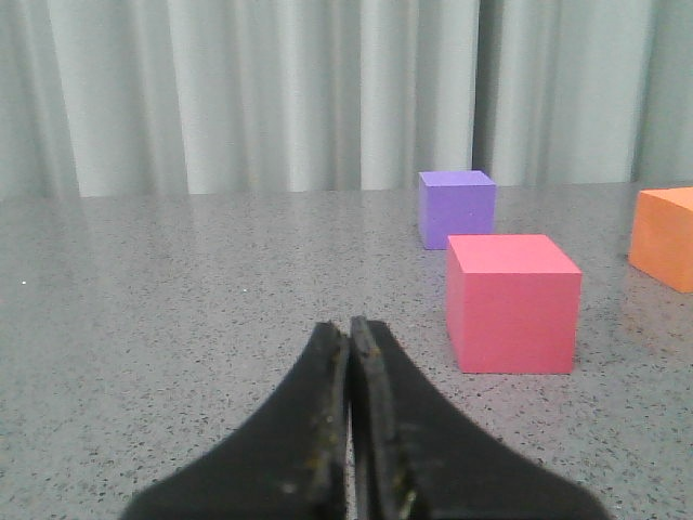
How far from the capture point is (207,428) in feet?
0.850

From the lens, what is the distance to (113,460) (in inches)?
9.46

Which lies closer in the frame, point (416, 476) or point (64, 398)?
point (416, 476)

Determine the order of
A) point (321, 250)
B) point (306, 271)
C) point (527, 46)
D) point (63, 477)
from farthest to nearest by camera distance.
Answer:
1. point (527, 46)
2. point (321, 250)
3. point (306, 271)
4. point (63, 477)

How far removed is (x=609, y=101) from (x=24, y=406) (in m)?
0.694

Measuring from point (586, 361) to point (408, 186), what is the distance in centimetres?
45.1

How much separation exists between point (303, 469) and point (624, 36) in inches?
28.84

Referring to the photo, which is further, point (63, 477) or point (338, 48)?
point (338, 48)

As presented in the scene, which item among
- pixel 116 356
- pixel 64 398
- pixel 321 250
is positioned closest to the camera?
pixel 64 398

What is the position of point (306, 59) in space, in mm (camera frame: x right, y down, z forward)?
(-50, -220, 663)

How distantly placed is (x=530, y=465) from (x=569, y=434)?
208 millimetres

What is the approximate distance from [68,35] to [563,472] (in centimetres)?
68.7

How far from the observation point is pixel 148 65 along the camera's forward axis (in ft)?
2.242

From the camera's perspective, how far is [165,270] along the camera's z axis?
45.7 cm

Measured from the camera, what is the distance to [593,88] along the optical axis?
0.682 meters

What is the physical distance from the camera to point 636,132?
694 mm

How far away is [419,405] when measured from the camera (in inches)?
3.21

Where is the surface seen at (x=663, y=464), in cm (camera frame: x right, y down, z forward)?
(13.5, 9.8, 22.8)

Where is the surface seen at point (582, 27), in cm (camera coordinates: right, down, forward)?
(29.1, -25.8, 66.5)

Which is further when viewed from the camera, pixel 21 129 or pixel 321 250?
pixel 21 129

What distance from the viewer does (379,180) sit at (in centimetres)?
70.7

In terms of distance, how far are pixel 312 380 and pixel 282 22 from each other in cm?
62.7

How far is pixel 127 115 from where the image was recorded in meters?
0.698
